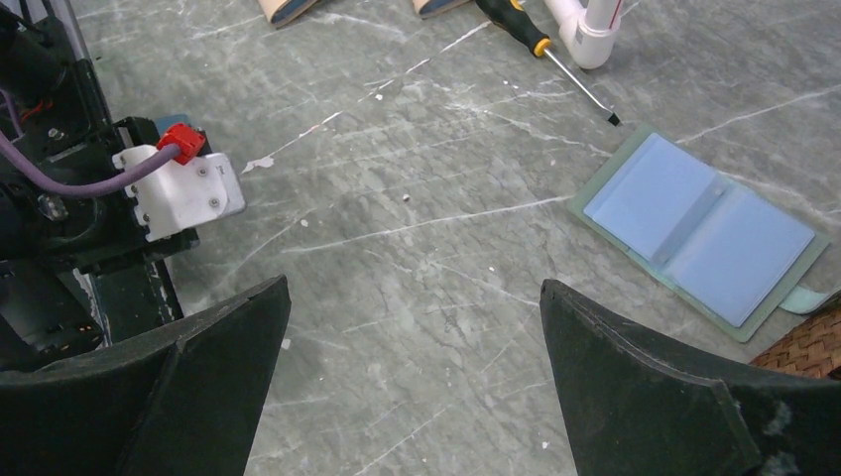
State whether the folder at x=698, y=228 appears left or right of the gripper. Going by the photo, right.
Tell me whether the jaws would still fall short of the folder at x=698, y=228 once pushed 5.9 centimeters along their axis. Yes.
